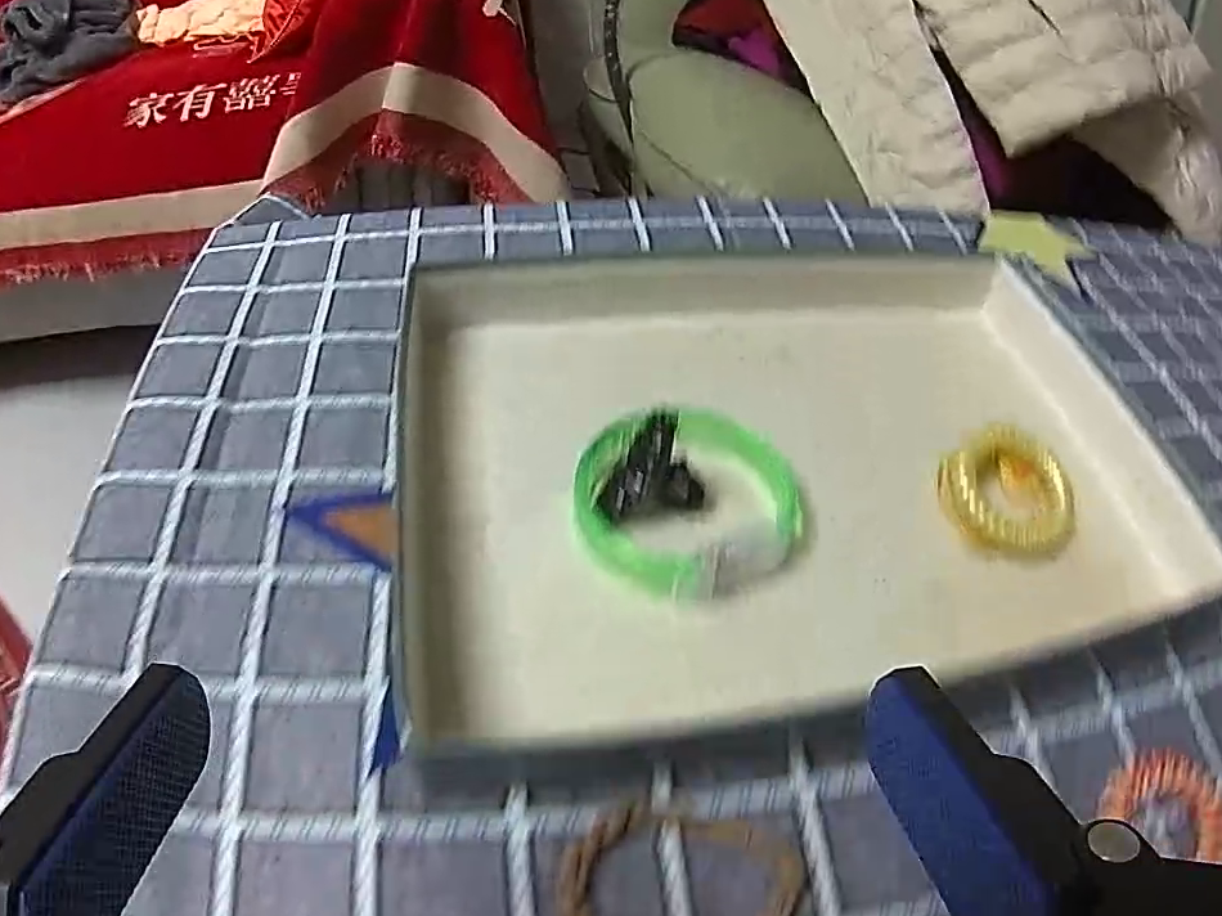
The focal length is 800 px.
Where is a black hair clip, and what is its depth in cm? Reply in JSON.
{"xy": [652, 484], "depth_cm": 25.5}
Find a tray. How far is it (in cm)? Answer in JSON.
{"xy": [859, 362], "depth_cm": 32.6}
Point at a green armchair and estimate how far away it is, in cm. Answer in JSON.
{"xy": [717, 130], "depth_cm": 66.7}
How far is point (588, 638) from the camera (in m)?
0.231
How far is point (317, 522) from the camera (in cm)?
26.3
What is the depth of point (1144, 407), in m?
0.310
